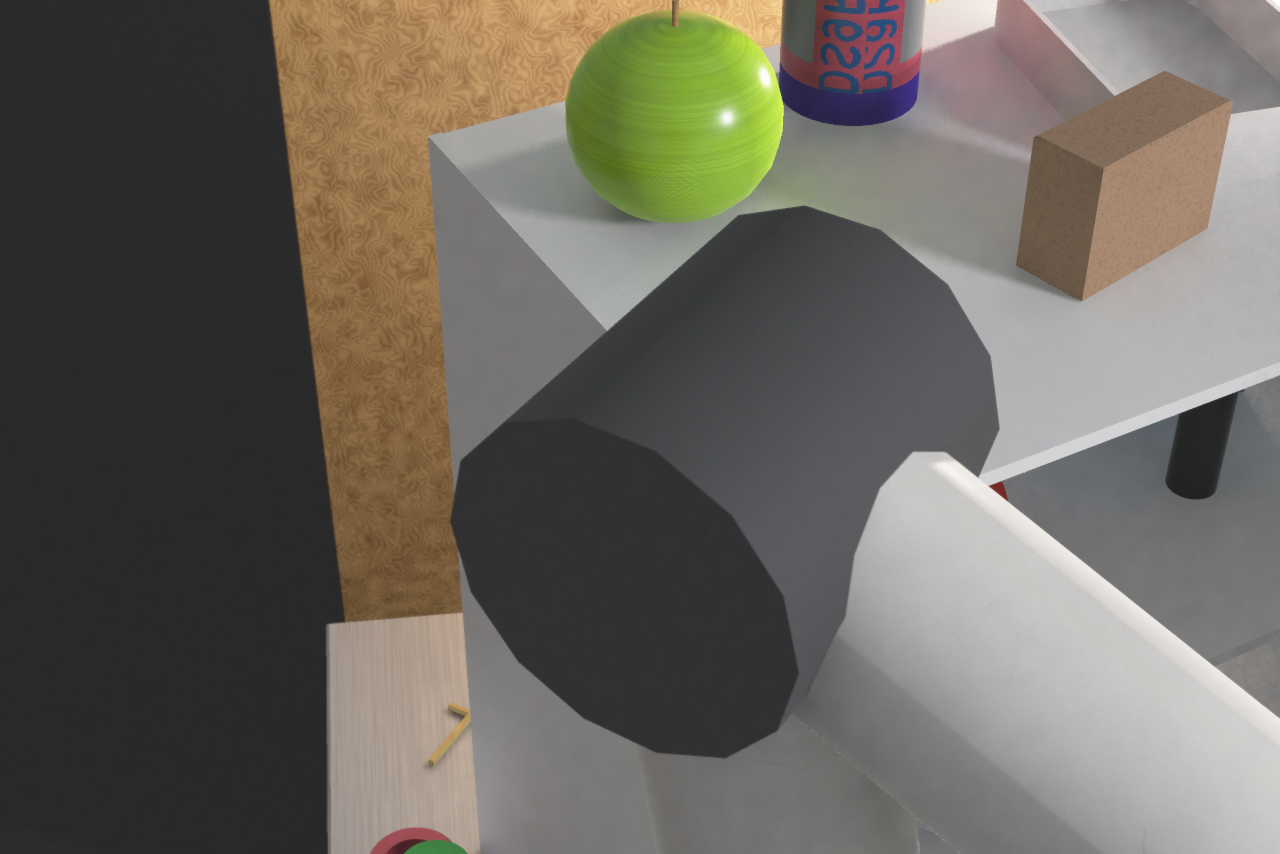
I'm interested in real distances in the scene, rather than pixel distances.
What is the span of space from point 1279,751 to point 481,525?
0.674 ft

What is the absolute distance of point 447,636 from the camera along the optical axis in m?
1.234

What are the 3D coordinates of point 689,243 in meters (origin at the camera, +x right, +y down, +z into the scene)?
(0.019, -0.069, 0.769)

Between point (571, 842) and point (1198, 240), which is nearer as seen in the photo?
point (1198, 240)

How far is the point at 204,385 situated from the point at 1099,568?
1.882 metres

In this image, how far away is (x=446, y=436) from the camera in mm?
1547

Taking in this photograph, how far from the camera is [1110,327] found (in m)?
0.726

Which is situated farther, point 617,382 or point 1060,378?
point 1060,378

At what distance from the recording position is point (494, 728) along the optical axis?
100.8 centimetres

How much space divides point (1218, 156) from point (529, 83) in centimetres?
69.3

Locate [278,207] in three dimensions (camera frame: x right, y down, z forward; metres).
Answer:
(-0.515, -0.313, 2.898)

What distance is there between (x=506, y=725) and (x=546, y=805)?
0.148 feet

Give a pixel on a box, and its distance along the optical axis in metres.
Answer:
[1122, 184], 0.717 metres

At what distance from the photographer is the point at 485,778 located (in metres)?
1.052

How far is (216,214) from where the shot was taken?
2.883 meters

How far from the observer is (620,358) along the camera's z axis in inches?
19.75

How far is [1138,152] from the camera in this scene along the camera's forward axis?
28.10 inches

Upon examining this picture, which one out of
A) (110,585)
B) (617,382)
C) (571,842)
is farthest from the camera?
(110,585)
